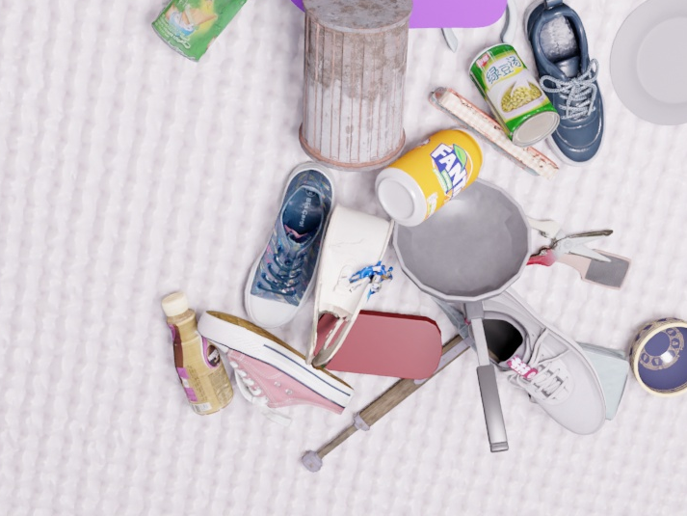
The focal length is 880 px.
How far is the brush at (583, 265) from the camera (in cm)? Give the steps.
Edges: (539, 250), (626, 275)
Physical span parallel to the image plane ≈ 12.7 cm
Span in the image = √((626 − 539)² + (275 − 250)²) = 91 px
Distance from the camera = focal length × physical span ÷ span in the image = 880 × 12.7 ÷ 91 = 122.8 cm
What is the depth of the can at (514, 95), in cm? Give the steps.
Edges: (483, 49), (542, 140)
Physical span parallel to the image plane ≈ 13.4 cm
Span in the image = √((542 − 483)² + (140 − 49)²) = 108 px
Distance from the camera = focal length × physical span ÷ span in the image = 880 × 13.4 ÷ 108 = 109.2 cm
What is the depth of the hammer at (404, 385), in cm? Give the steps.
Edges: (301, 457), (506, 435)
Physical span parallel to the image plane ≈ 29.1 cm
Span in the image = √((506 − 301)² + (457 − 435)²) = 206 px
Distance from the camera = focal length × physical span ÷ span in the image = 880 × 29.1 ÷ 206 = 124.3 cm
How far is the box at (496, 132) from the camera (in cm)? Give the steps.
Edges: (433, 90), (554, 175)
Physical span parallel to the image plane ≈ 19.0 cm
Span in the image = √((554 − 433)² + (175 − 90)²) = 148 px
Distance from the camera = focal length × physical span ÷ span in the image = 880 × 19.0 ÷ 148 = 113.0 cm
